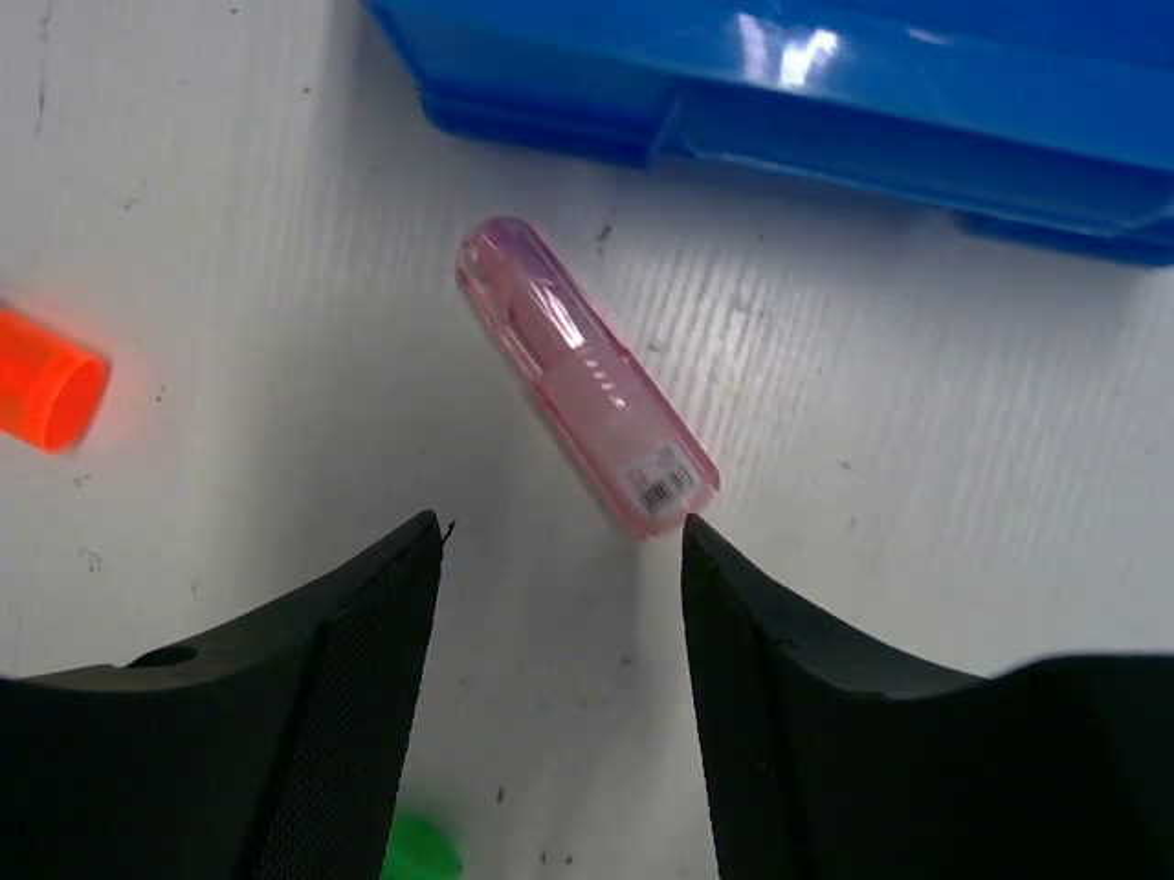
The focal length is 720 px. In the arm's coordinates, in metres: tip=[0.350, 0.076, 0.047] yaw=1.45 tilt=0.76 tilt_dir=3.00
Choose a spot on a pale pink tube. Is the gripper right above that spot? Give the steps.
Pale pink tube: pixel (626, 435)
Going straight down, the gripper lands at: (559, 499)
Error right in the image ≈ 0.016 m
Error up in the image ≈ 0.018 m
Image right, in the arm's axes = (cos(yaw), sin(yaw)) = (cos(1.45), sin(1.45)) = (0.121, 0.993)
Image up, in the arm's axes = (-sin(yaw), cos(yaw)) = (-0.993, 0.121)
Move = error right * image right + error up * image up = 0.016 * (0.121, 0.993) + 0.018 * (-0.993, 0.121) = (-0.016, 0.018) m
Goal = tip + move = (0.350, 0.076) + (-0.016, 0.018) = (0.334, 0.094) m
Length of the move = sqrt((-0.016)^2 + 0.018^2) = 0.024 m
Lined up (within 0.02 m)? 0.024 >= 0.02, so no
